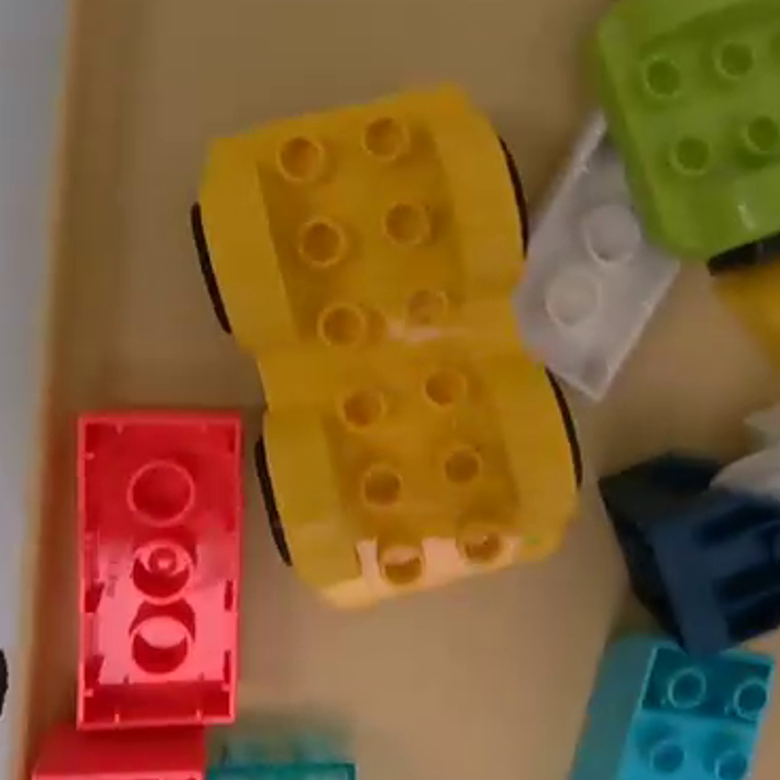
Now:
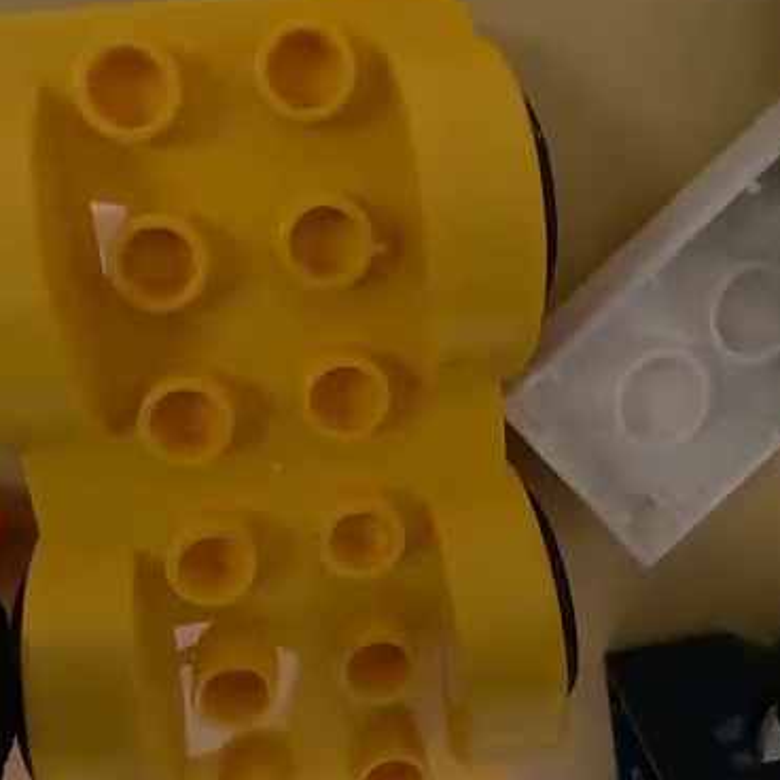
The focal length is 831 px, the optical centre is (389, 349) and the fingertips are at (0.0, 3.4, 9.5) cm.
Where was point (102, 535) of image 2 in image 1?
[302, 397]
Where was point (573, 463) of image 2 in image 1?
[539, 343]
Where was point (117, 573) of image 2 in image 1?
[312, 416]
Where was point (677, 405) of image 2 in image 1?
[583, 298]
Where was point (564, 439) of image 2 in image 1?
[525, 329]
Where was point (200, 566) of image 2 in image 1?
[356, 410]
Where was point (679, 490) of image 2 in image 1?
[601, 350]
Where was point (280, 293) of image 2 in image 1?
[384, 252]
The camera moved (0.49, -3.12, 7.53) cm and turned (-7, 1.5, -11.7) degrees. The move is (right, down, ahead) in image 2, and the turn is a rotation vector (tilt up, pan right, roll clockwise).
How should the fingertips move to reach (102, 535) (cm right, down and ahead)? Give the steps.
Match in image 1: (302, 397)
Lens distortion: small
With the camera's turn undone = (302, 397) rotated by (7, -1.5, 11.7) degrees = (282, 275)
Disparity in y = 275 - 535 = -260 px
Pixels from centre = 275 - 349 = -74 px
Depth = (focal length · move down - pixels from centre · move ahead) / disparity = (831 · (-3.12) - (-74) · 7.53) / (-260) = (-2592.72 - (-557.22)) / (-260) = -2035.5 / (-260) = 7.8 cm
Right of the camera = (x - centre x) · depth / focal length = (102 - 389) · 7.8 / 831 = -2.7 cm
Down from the camera = (y - centre y) · depth / focal length = (535 - 349) · 7.8 / 831 = 1.7 cm
Offset = (right, down, depth) - fingertips = (-2.7, 1.7, 7.8) - (0.0, 3.4, 9.5) = (-2.7, -1.7, -1.7) cm
Between the fingers? no
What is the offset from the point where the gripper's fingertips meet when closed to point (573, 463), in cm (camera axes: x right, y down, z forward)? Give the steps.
Match in image 1: (539, 343)
Lens distortion: small
With the camera's turn undone = (539, 343) rotated by (7, -1.5, 11.7) degrees = (526, 270)
Disparity in y = 270 - 463 = -193 px
Pixels from centre = 270 - 349 = -79 px
Depth = (focal length · move down - pixels from centre · move ahead) / disparity = (831 · (-3.12) - (-79) · 7.53) / (-193) = (-2592.72 - (-594.87)) / (-193) = -1997.85 / (-193) = 10.4 cm
Right of the camera = (x - centre x) · depth / focal length = (573 - 389) · 10.4 / 831 = 2.3 cm
Down from the camera = (y - centre y) · depth / focal length = (463 - 349) · 10.4 / 831 = 1.4 cm
Offset = (right, down, depth) - fingertips = (2.3, 1.4, 10.4) - (0.0, 3.4, 9.5) = (2.3, -2.0, 0.9) cm
Between the fingers? no
